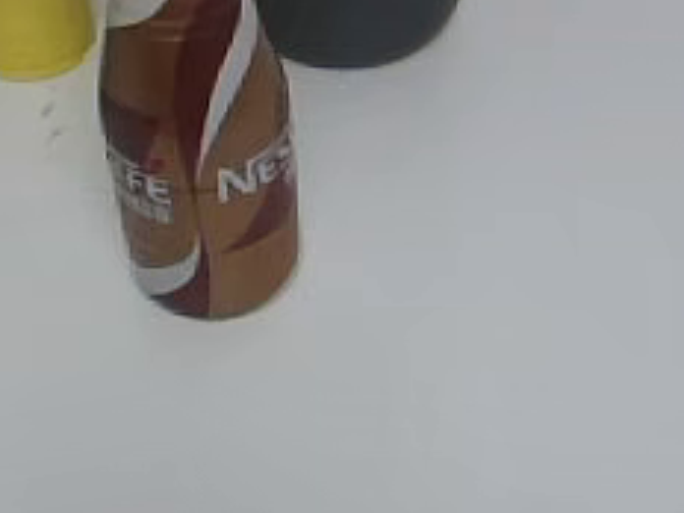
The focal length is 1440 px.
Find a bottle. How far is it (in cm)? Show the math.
Location: (196, 98)
Edge pixels: (102, 68), (272, 50)
Size in the image = sqrt((272 - 102)**2 + (68 - 50)**2) = 171 px
True size ~ 4.7 cm
Distance = focal length * true size / size in the image = 1440 * 4.7 / 171 = 39.6 cm
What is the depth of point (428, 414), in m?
0.430
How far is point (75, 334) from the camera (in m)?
0.454
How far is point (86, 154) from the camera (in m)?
0.505
